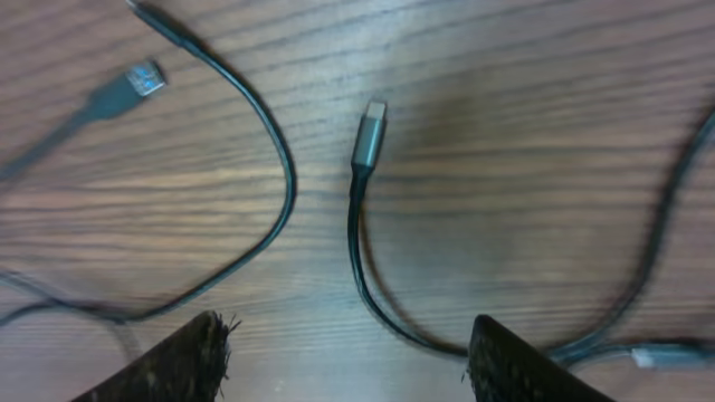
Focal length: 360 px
remaining stroke from the jaw tips to the silver-tipped plug near column 371, row 133:
0.08 metres
Fingers up or down in cam image for the silver-tipped plug near column 371, row 133:
up
